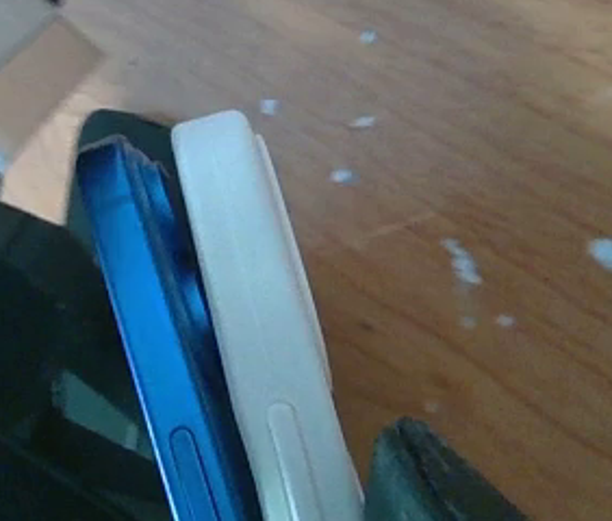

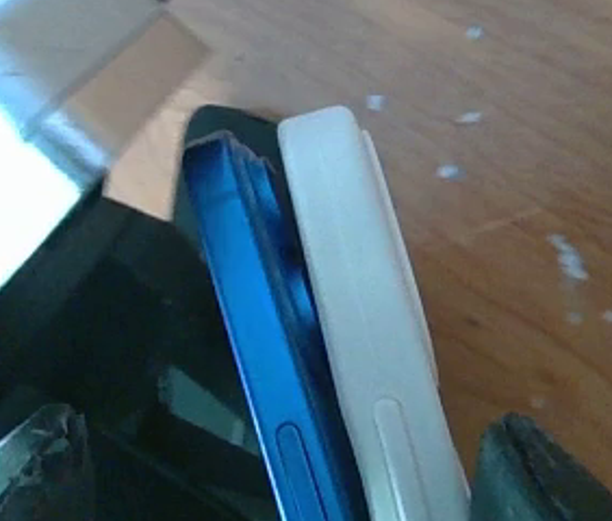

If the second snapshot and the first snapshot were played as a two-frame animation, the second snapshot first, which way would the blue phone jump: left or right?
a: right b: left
b
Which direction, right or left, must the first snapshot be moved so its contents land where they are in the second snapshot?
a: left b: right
b
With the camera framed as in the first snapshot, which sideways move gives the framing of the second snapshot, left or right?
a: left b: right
a
